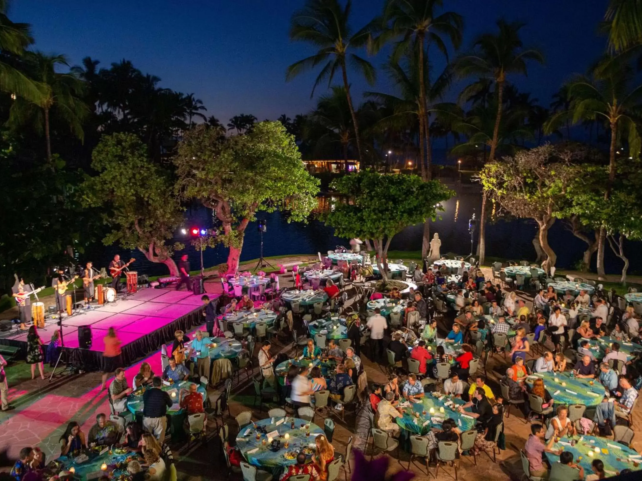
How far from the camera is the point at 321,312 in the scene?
1457 centimetres

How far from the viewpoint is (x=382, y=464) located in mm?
1566

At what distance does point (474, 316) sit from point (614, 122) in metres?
11.9

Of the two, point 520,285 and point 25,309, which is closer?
point 25,309

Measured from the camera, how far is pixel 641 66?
1849cm

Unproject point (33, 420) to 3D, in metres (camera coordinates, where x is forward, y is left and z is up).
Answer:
(9.19, 5.97, -3.76)

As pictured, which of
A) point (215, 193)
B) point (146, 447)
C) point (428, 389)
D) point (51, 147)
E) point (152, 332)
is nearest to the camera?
point (146, 447)

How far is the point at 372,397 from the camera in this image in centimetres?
817

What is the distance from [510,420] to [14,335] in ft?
43.1

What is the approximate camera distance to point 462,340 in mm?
11533

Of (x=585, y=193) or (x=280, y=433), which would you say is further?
(x=585, y=193)

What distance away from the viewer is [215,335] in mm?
13167

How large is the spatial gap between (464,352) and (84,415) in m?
8.43

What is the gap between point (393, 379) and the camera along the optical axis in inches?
337

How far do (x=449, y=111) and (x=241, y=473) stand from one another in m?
25.0

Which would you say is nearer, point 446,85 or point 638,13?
point 638,13

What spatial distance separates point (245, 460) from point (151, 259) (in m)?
14.9

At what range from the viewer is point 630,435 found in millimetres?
6974

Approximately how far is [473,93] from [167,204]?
17522 millimetres

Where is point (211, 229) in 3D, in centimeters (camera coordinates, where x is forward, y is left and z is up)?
(2001, 492, 51)

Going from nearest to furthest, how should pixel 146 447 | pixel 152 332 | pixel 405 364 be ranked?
pixel 146 447 → pixel 405 364 → pixel 152 332

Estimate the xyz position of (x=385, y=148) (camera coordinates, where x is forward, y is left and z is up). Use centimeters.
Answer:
(5938, -852, 1223)

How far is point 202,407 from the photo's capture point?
831 cm
